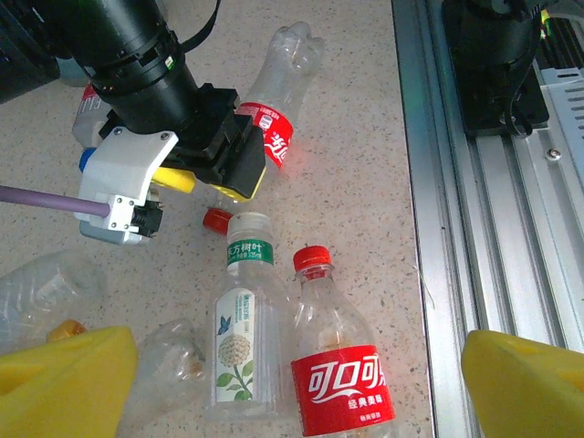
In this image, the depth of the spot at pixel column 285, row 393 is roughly 25 cm.
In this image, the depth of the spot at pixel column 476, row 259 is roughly 29 cm.
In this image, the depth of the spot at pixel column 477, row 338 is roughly 9 cm.
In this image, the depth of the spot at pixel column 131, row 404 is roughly 27 cm.
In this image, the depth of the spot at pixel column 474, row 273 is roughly 29 cm.
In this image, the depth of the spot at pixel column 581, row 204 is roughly 29 cm.
